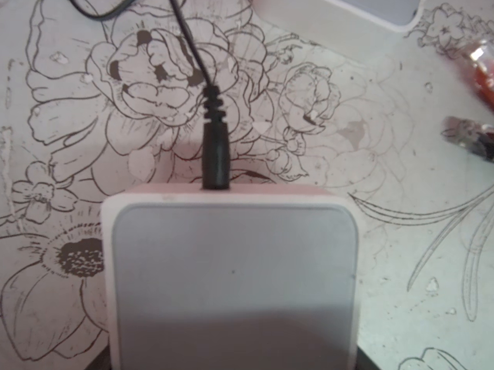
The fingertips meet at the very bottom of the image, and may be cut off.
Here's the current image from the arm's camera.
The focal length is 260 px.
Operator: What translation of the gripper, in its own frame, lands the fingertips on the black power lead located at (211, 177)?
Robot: 5 mm left, 59 mm up, 9 mm forward
